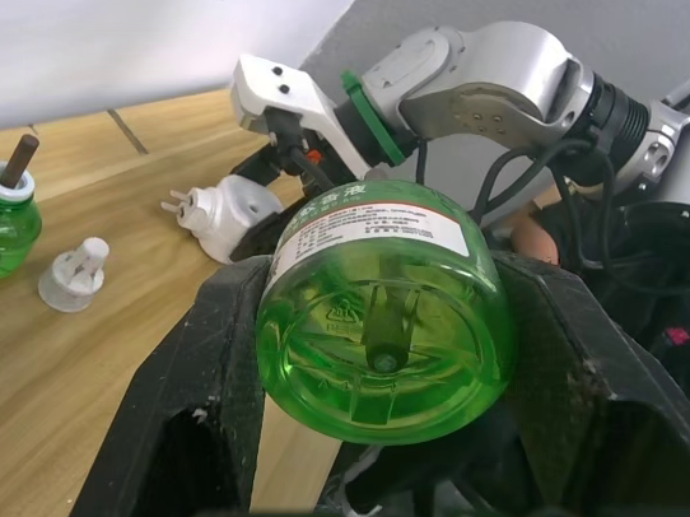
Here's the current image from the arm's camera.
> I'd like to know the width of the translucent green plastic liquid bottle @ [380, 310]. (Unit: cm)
Around 4.0 cm.
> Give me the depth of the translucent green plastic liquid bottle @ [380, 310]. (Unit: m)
Around 0.079 m.
